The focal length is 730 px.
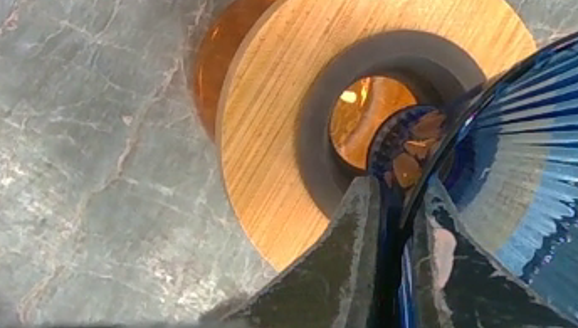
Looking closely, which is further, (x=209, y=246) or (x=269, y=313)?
(x=209, y=246)

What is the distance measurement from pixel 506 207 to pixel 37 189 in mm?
210

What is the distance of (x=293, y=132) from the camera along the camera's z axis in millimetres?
195

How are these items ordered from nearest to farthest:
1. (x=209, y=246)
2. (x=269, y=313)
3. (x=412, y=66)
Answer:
(x=269, y=313) → (x=412, y=66) → (x=209, y=246)

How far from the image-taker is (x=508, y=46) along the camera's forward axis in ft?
0.672

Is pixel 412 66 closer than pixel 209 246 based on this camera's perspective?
Yes

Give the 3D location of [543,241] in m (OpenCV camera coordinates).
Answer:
(0.065, 0.020, 0.181)

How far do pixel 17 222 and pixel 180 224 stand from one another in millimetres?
66

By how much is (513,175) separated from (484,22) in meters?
0.047

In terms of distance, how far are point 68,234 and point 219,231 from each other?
6.4 cm

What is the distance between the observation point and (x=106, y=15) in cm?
31.3

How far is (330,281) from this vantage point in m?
0.093

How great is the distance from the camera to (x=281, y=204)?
19.9 centimetres

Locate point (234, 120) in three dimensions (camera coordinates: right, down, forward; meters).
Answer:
(-0.013, -0.012, 0.191)

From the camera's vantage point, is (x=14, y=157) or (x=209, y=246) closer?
(x=14, y=157)

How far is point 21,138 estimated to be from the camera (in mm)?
317

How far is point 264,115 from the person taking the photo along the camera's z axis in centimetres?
19.2

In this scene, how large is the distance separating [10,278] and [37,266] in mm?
11

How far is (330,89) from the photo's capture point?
0.195 meters

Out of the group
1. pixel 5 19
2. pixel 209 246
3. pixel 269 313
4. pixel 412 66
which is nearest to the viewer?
pixel 269 313

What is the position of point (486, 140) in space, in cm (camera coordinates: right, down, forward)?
(5.2, -0.6, 18.8)

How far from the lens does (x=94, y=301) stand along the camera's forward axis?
34.1 centimetres
